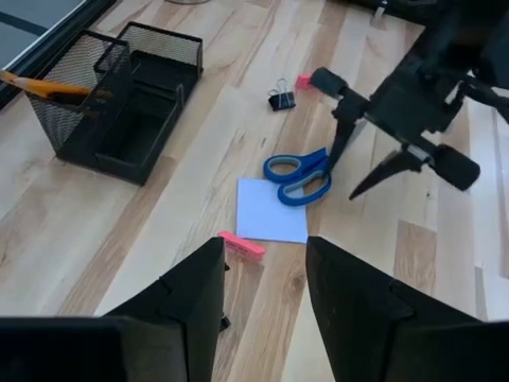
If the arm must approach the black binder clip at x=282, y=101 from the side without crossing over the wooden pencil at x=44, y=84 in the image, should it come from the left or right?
right

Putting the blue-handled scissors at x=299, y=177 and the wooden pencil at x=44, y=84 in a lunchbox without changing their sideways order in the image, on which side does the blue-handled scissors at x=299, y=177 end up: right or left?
right

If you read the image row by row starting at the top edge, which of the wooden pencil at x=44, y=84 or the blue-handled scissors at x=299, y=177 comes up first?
the wooden pencil

